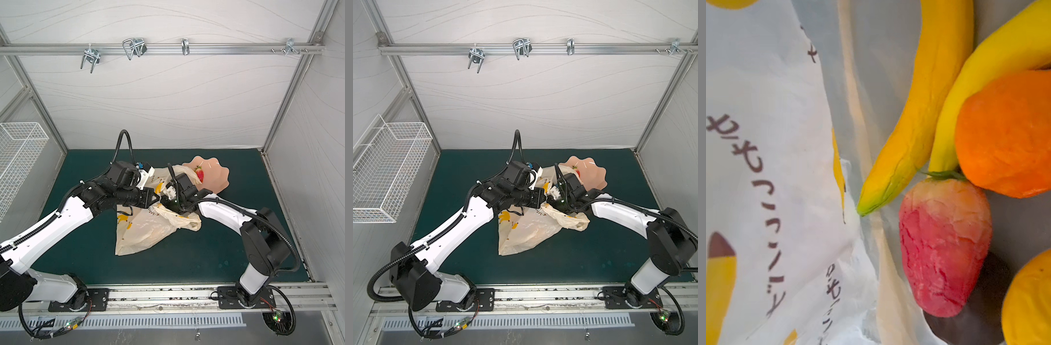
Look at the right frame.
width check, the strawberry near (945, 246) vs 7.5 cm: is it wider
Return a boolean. False
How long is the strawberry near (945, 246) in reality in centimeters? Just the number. 6.9
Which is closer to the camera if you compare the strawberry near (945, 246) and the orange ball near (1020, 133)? orange ball
